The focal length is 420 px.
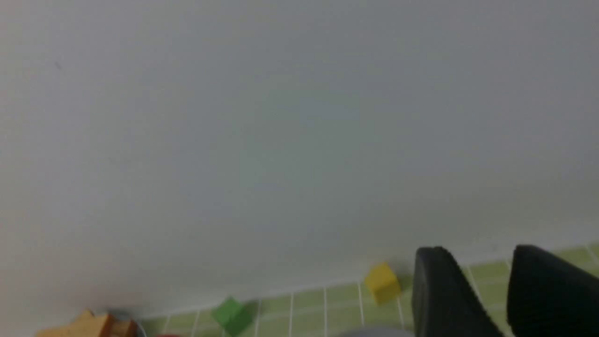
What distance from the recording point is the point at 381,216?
53.4 cm

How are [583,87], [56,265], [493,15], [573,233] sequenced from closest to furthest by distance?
[493,15] → [583,87] → [573,233] → [56,265]

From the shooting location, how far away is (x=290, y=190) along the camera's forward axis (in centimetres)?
51.1

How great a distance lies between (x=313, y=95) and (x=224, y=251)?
0.261 meters

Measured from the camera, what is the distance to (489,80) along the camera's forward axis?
0.424 m

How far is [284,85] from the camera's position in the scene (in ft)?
1.417

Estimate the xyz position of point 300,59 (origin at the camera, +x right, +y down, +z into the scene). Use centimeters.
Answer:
(-0.8, -11.4, 41.6)

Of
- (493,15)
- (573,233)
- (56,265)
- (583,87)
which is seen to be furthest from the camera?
(56,265)

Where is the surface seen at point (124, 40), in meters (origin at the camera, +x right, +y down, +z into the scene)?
(-0.176, -0.130, 0.409)

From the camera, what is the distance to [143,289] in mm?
628

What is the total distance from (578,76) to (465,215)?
19.6 centimetres

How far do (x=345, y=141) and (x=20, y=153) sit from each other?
369 millimetres

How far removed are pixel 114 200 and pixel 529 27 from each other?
490mm

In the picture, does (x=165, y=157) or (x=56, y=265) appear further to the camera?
(x=56, y=265)

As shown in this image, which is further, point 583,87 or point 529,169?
point 529,169

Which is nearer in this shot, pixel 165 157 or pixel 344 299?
pixel 165 157

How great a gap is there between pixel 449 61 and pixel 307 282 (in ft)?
1.175

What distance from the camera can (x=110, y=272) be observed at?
0.605 metres

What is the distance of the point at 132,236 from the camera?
56.1 cm

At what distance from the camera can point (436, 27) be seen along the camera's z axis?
1.297 feet

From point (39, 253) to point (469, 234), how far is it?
57.9 centimetres

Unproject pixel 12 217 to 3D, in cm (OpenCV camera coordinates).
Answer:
(-37.8, 5.3, 54.4)

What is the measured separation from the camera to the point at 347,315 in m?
0.549
